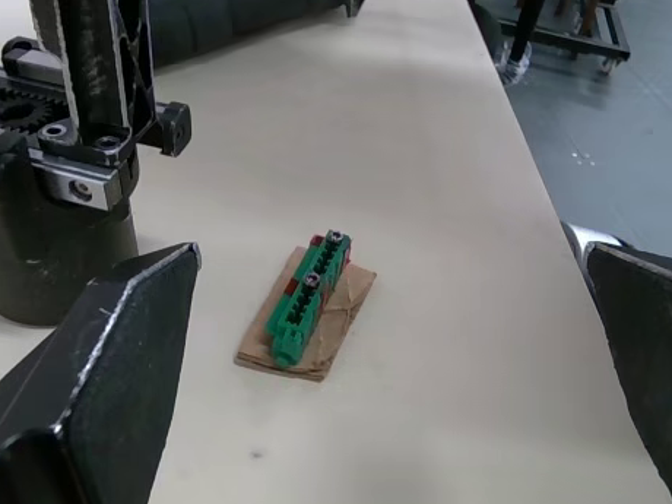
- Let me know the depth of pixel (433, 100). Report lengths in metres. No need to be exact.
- It's roughly 0.30 metres from the lens.
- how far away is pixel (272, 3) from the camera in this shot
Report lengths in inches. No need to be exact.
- About 12 inches from the camera.
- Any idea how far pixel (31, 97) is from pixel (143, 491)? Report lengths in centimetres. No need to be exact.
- 12 centimetres
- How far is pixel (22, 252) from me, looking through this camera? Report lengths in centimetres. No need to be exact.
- 14 centimetres.
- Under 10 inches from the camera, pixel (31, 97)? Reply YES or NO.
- YES
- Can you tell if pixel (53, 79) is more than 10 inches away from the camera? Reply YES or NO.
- NO
